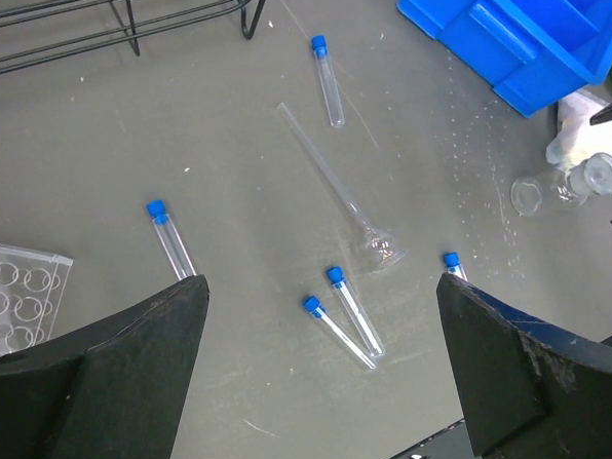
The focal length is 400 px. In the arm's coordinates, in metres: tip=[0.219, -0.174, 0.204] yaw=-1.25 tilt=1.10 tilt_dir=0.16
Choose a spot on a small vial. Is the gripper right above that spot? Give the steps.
Small vial: pixel (318, 43)
Where the gripper would land: (253, 302)
Gap right in the image ≈ 0.048 m
Gap up in the image ≈ 0.236 m
Image right, in the arm's axes = (cos(yaw), sin(yaw)) = (cos(-1.25), sin(-1.25)) = (0.315, -0.949)
Image up, in the arm's axes = (-sin(yaw), cos(yaw)) = (0.949, 0.315)
Move = gap right × image right + gap up × image up = 0.048 × (0.315, -0.949) + 0.236 × (0.949, 0.315) = (0.239, 0.029) m
Goal = tip + move = (0.219, -0.174) + (0.239, 0.029) = (0.458, -0.145) m
Distance to move = √(0.239² + 0.029²) = 0.241 m
Lined up (within 0.02 m)? 0.241 ≥ 0.02, so no
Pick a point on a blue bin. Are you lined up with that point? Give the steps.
Blue bin: pixel (542, 42)
Where the gripper would land: (253, 302)
Gap right in the image ≈ 0.230 m
Gap up in the image ≈ 0.224 m
Image right, in the arm's axes = (cos(yaw), sin(yaw)) = (cos(-1.25), sin(-1.25)) = (0.315, -0.949)
Image up, in the arm's axes = (-sin(yaw), cos(yaw)) = (0.949, 0.315)
Move = gap right × image right + gap up × image up = 0.230 × (0.315, -0.949) + 0.224 × (0.949, 0.315) = (0.285, -0.148) m
Goal = tip + move = (0.219, -0.174) + (0.285, -0.148) = (0.504, -0.322) m
Distance to move = √(0.285² + (-0.148)²) = 0.321 m
Lined up (within 0.02 m)? 0.321 ≥ 0.02, so no
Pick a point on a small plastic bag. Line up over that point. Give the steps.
Small plastic bag: pixel (578, 141)
Where the gripper would land: (253, 302)
Gap right in the image ≈ 0.333 m
Gap up in the image ≈ 0.173 m
Image right, in the arm's axes = (cos(yaw), sin(yaw)) = (cos(-1.25), sin(-1.25)) = (0.315, -0.949)
Image up, in the arm's axes = (-sin(yaw), cos(yaw)) = (0.949, 0.315)
Move = gap right × image right + gap up × image up = 0.333 × (0.315, -0.949) + 0.173 × (0.949, 0.315) = (0.269, -0.262) m
Goal = tip + move = (0.219, -0.174) + (0.269, -0.262) = (0.488, -0.436) m
Distance to move = √(0.269² + (-0.262)²) = 0.376 m
Lined up before moving (within 0.02 m)? 0.376 ≥ 0.02, so no
